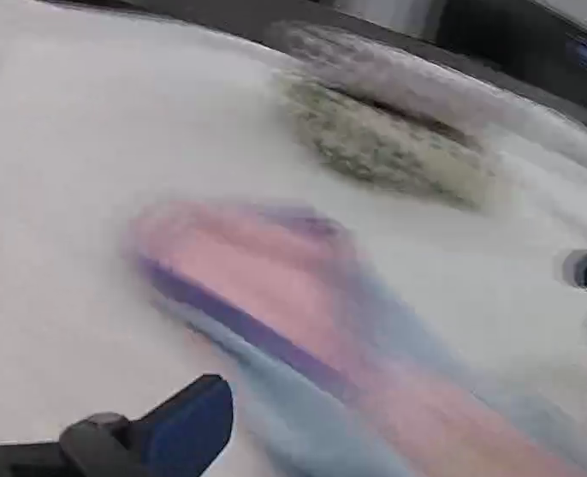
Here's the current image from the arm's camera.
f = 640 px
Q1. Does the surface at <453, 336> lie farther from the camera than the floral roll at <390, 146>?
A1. no

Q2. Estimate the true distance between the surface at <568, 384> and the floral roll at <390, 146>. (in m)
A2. 0.225 meters

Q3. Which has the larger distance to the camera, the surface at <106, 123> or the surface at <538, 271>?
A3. the surface at <538, 271>

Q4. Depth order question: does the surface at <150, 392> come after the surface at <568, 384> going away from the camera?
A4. no

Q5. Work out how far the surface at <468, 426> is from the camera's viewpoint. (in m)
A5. 0.279 meters

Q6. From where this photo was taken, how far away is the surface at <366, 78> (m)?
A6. 0.472 meters

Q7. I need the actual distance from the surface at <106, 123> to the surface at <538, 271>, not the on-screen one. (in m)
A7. 0.348 meters

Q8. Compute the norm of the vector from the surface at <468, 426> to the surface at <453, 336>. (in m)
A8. 0.087 meters

